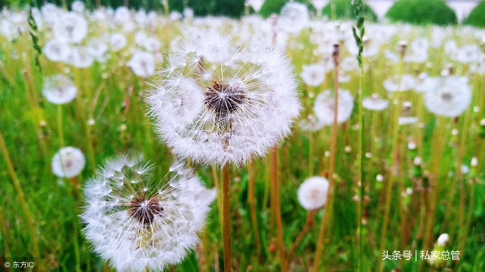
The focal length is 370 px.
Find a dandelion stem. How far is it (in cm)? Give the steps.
Position in the image: (253, 208)
Edges: (249, 162), (260, 262)
Span in the image = sqrt((260 - 249)^2 + (262 - 162)^2) = 101 px
Physical span ≈ 5.0 cm
Depth = focal length * physical span / span in the image = 370 * 5.0 / 101 = 18.3 cm
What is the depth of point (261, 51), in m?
0.136
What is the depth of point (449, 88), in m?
0.234
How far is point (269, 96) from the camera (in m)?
0.129
